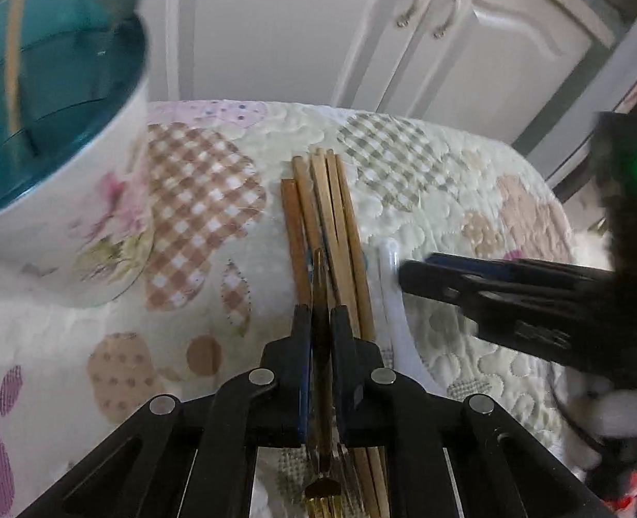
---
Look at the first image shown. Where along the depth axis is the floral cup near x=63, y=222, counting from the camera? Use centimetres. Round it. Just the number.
8
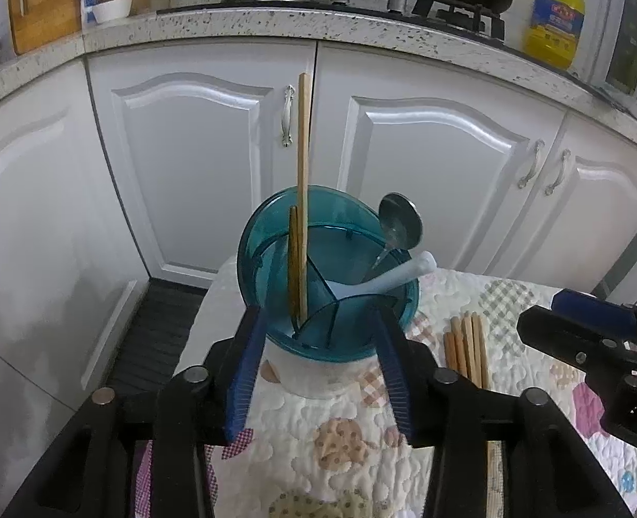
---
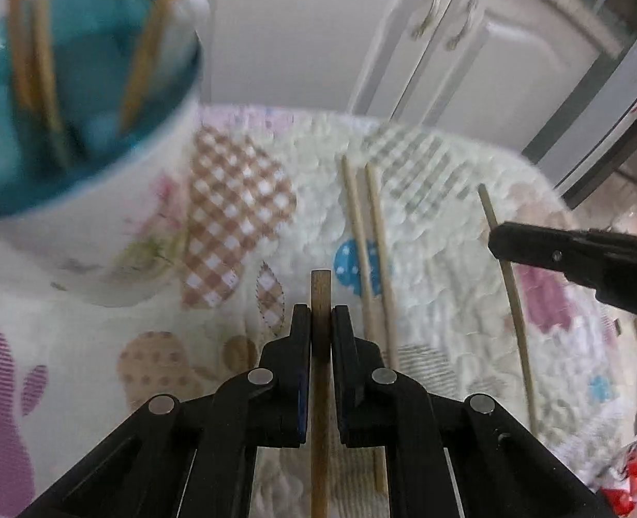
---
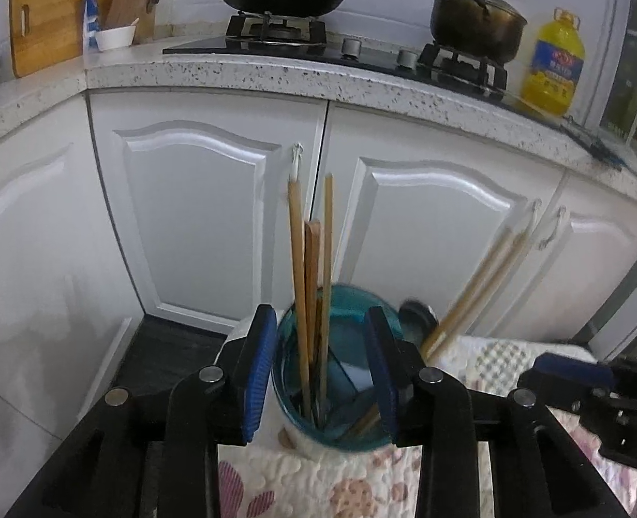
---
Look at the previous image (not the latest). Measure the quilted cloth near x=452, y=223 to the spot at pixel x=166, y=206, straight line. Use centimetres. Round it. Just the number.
22
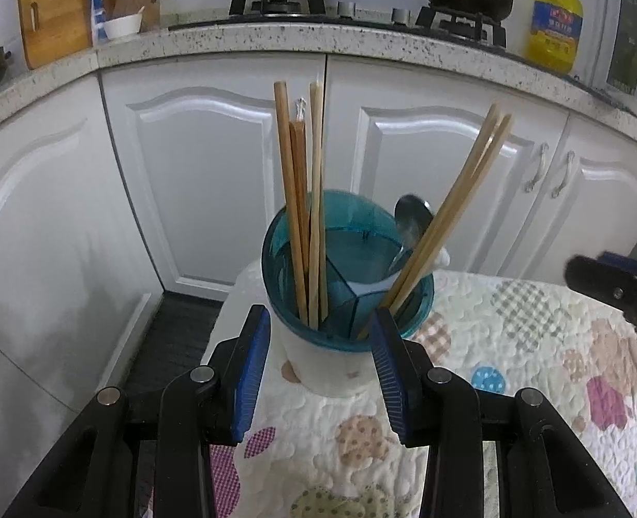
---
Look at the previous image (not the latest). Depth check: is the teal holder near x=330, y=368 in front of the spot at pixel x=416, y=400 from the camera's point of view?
no
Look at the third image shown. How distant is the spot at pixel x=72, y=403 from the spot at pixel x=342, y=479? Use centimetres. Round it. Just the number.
15
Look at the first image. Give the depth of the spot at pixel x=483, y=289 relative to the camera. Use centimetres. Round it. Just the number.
13
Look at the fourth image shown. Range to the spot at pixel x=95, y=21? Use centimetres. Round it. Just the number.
49
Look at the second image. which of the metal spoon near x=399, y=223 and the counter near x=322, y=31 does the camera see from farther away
counter
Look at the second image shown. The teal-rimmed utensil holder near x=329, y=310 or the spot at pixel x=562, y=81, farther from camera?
spot at pixel x=562, y=81
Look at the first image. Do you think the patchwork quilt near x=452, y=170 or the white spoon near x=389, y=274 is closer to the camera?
white spoon
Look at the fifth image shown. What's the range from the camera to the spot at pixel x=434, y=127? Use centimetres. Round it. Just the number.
47
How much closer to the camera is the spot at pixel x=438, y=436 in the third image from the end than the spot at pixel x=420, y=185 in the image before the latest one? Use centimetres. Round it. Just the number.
44
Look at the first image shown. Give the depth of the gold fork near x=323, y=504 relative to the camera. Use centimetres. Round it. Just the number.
12
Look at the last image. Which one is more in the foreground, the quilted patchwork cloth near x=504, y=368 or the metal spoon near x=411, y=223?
metal spoon
